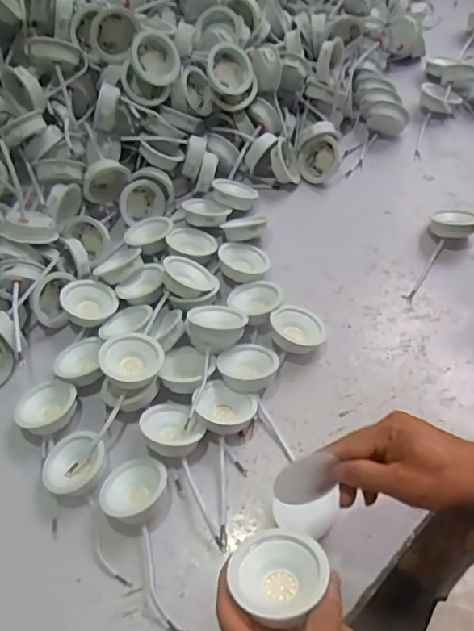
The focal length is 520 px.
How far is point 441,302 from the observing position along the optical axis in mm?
676

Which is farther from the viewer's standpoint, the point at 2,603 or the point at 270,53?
the point at 270,53

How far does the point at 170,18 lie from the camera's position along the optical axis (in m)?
0.830

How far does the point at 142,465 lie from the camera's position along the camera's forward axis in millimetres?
568

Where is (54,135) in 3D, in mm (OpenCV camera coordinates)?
(-253, -250, 723)

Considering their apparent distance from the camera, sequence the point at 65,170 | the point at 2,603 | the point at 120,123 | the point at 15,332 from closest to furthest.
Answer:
1. the point at 2,603
2. the point at 15,332
3. the point at 65,170
4. the point at 120,123

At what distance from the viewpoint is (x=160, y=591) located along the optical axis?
516 millimetres

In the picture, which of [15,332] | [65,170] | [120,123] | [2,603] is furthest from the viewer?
[120,123]

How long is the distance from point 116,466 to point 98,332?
0.170 m

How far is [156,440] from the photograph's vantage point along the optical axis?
55.6 cm

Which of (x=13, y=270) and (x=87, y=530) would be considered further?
(x=13, y=270)

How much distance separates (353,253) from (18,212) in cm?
45.5

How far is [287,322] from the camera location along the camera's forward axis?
658mm

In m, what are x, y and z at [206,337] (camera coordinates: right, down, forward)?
(-0.035, 0.026, 0.604)

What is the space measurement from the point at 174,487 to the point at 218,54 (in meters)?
0.595

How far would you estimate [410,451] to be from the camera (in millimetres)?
386

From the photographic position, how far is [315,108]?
0.816 metres

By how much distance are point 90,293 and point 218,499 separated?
31.3 cm

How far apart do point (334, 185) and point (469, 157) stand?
228 mm

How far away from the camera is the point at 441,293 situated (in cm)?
68.5

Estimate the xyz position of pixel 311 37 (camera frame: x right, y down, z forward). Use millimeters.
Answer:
(125, -469, 878)

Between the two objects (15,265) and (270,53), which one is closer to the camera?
(15,265)

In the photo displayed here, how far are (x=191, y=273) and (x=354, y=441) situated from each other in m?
0.354
